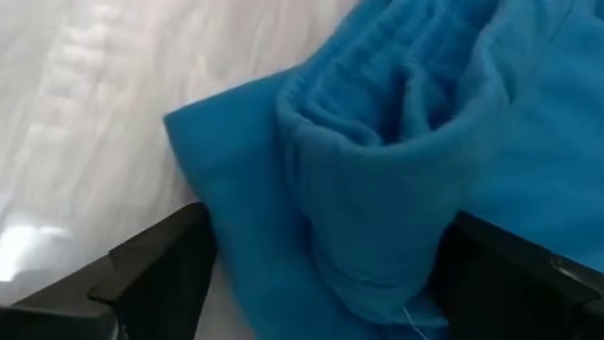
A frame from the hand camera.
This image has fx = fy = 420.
Q1. Which way to the blue cloth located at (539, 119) from the tool tip, left or right?
A1. Right.

Q2. How far ahead of the fingertips, along the approach axis, is the blue cloth? (Unit: millimeters)
A2. 15 millimeters.

Q3. Camera frame question: should the TCP go up or down to point at the blue cloth?
A3. Up.

